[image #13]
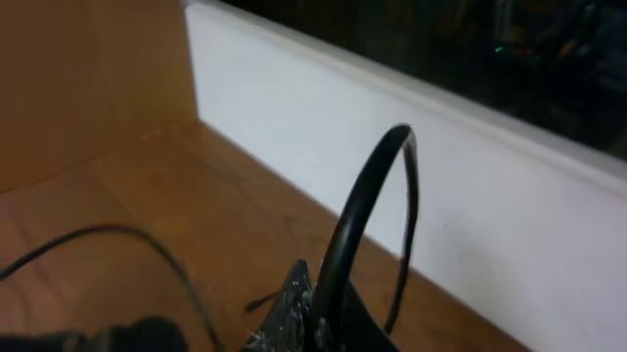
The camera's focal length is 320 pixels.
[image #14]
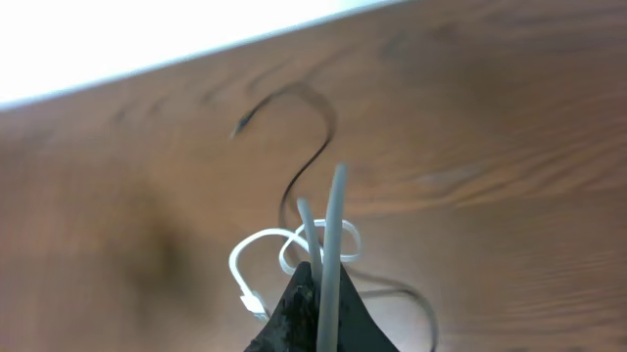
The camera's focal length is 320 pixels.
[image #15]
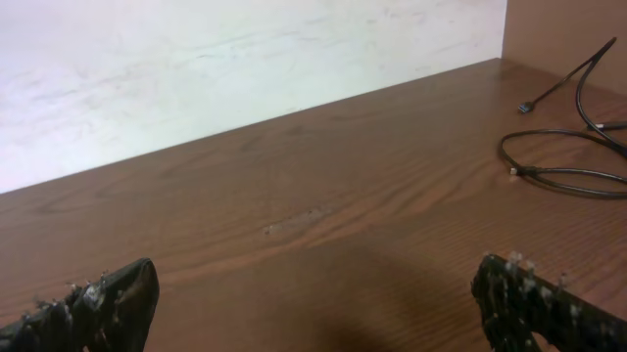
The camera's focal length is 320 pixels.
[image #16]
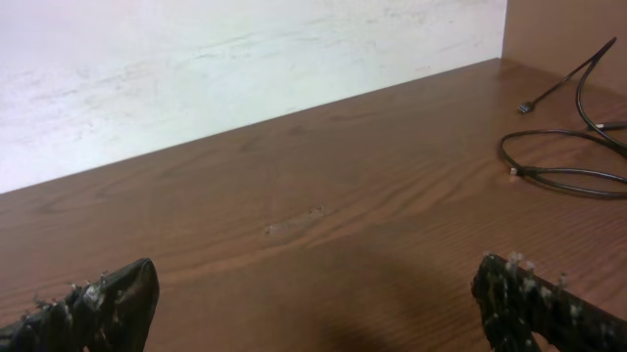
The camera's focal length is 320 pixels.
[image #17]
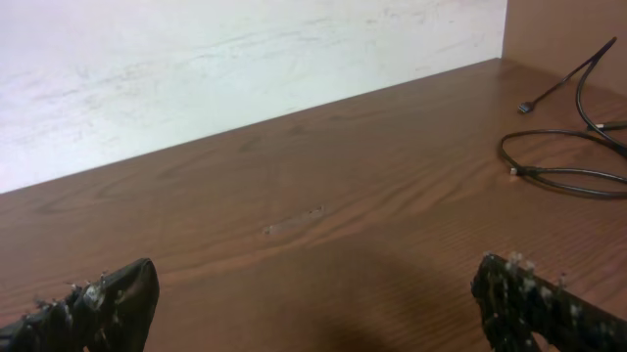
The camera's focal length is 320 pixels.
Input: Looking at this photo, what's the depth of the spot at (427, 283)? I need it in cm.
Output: 27.1 cm from the camera.
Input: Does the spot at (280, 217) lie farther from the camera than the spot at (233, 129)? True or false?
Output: false
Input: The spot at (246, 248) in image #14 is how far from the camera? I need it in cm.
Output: I'd say 50.0 cm.
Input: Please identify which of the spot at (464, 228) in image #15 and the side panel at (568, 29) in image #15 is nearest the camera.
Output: The spot at (464, 228) in image #15.
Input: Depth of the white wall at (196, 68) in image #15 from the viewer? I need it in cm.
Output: Around 54.2 cm.
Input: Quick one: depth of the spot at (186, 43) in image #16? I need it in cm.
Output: It's 51.8 cm away.
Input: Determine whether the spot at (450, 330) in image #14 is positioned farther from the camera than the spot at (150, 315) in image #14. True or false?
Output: false
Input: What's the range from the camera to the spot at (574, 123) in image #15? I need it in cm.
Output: Roughly 42.3 cm.
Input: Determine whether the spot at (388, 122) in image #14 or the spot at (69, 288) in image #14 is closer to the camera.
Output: Should be the spot at (388, 122) in image #14.
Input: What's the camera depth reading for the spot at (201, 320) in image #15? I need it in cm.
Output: It's 28.2 cm away.
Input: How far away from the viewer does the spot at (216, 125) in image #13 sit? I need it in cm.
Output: About 103.1 cm from the camera.
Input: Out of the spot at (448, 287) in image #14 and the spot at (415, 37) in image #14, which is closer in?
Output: The spot at (448, 287) in image #14, by the look of it.
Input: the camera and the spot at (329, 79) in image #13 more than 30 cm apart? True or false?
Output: true
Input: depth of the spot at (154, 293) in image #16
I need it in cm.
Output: Approximately 9.4 cm.
